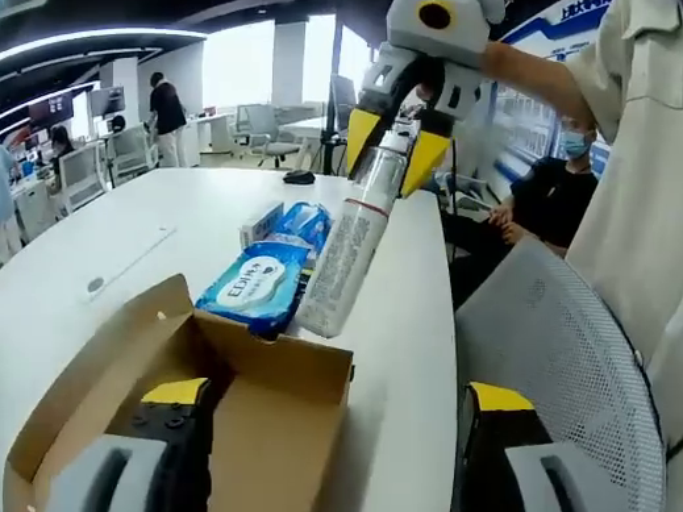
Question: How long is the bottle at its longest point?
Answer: 0.12 m

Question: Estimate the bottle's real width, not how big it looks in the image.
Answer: 0.03 m

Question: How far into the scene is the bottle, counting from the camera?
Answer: 0.16 m

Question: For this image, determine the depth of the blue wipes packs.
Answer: 0.34 m

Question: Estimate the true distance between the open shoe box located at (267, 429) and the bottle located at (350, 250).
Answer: 0.19 m

